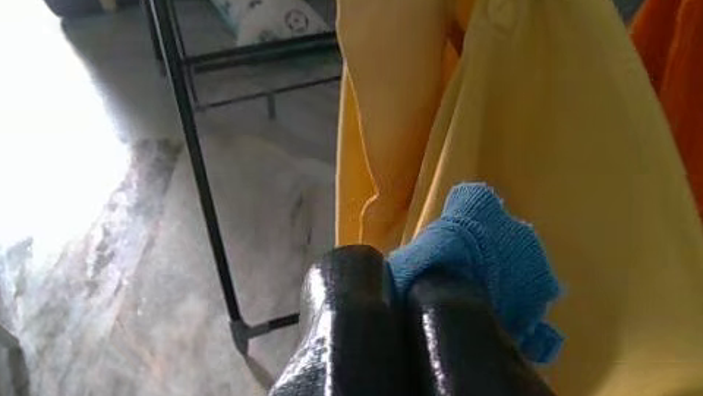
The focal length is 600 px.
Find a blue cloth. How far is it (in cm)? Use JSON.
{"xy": [479, 244], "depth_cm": 8.7}
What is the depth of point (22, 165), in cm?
119.5
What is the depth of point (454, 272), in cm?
8.5
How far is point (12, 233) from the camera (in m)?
1.072
